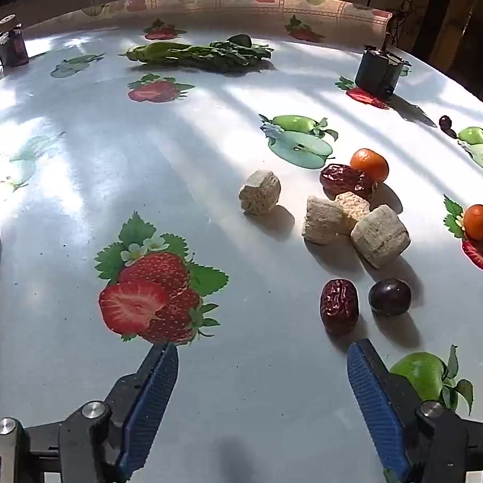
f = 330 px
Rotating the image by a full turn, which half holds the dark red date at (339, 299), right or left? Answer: Right
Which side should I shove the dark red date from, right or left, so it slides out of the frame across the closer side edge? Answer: Left
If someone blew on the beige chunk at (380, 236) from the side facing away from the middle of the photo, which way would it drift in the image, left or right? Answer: Left
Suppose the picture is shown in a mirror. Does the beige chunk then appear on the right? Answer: No
